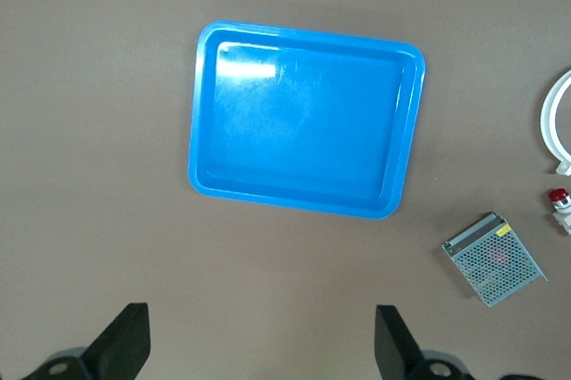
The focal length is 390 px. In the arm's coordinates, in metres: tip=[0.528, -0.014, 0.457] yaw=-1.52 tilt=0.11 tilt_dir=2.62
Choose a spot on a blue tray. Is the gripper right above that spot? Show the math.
Blue tray: pixel (293, 204)
Going straight down, the gripper lands at: (296, 168)
Offset right in the image ≈ -0.004 m
Offset up in the image ≈ -0.054 m
Image right, in the arm's axes = (cos(yaw), sin(yaw)) = (cos(-1.52), sin(-1.52)) = (0.051, -0.999)
Image up, in the arm's axes = (-sin(yaw), cos(yaw)) = (0.999, 0.051)
Move = offset right * image right + offset up * image up = -0.004 * (0.051, -0.999) + (-0.054) * (0.999, 0.051) = (-0.054, 0.001) m
Target = tip + move = (0.528, -0.014) + (-0.054, 0.001) = (0.474, -0.013) m
Length of the move = sqrt((-0.054)^2 + 0.001^2) = 0.054 m
Lined up (within 0.02 m)? 0.054 >= 0.02, so no
